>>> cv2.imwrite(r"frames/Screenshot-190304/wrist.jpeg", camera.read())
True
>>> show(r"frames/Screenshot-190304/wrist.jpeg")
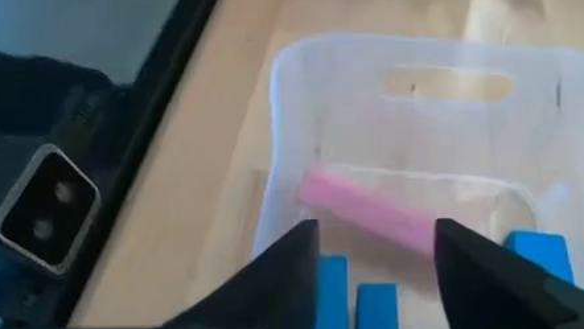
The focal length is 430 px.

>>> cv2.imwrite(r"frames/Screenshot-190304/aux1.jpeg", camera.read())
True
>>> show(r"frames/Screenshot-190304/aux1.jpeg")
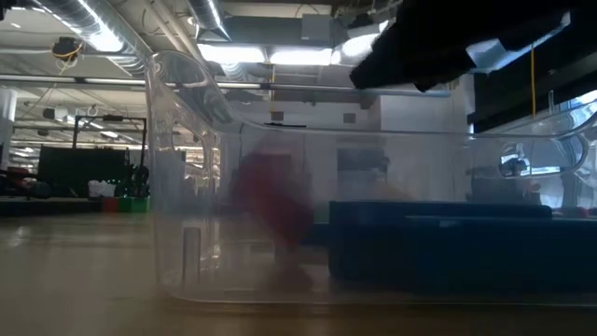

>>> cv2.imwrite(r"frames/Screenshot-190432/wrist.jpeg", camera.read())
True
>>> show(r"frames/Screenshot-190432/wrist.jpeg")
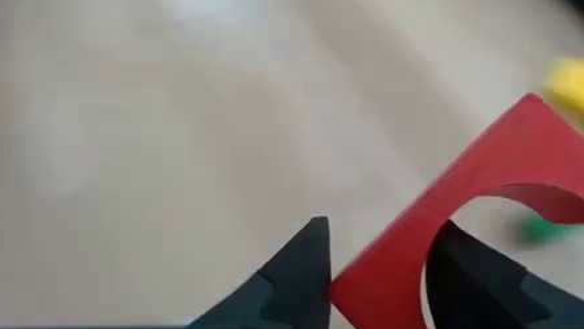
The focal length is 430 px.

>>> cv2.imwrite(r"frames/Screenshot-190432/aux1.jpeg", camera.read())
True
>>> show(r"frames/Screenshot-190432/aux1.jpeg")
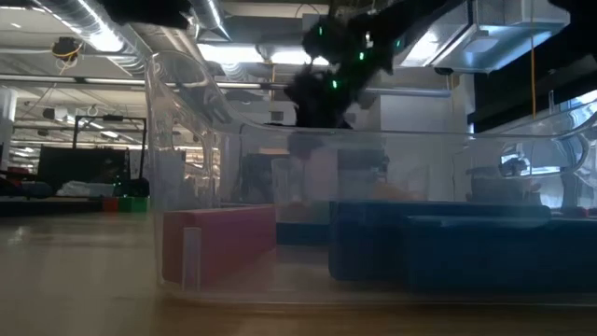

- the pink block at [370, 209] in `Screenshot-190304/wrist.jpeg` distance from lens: 21 cm.
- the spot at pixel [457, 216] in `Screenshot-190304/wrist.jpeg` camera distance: 21 cm.
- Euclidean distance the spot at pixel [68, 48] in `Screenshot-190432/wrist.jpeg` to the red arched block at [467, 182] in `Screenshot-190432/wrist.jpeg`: 32 cm.
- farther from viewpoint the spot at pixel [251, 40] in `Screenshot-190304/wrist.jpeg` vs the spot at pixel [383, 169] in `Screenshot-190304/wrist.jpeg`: The spot at pixel [251, 40] in `Screenshot-190304/wrist.jpeg`.
